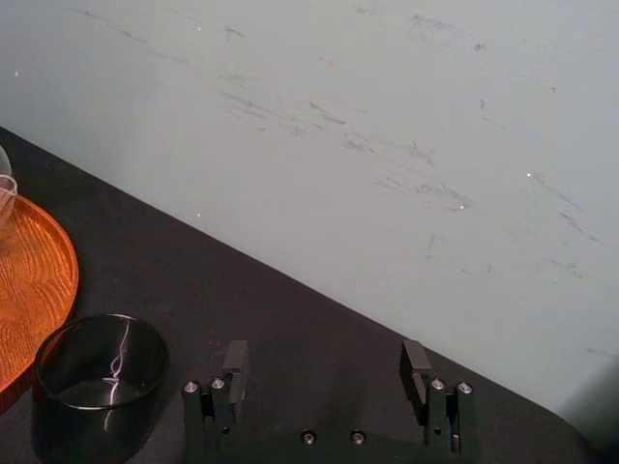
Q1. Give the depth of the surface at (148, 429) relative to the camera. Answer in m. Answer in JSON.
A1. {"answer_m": 0.22}

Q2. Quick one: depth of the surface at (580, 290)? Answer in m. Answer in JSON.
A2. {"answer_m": 0.35}

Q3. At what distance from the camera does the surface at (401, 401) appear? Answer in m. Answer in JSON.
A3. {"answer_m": 0.33}

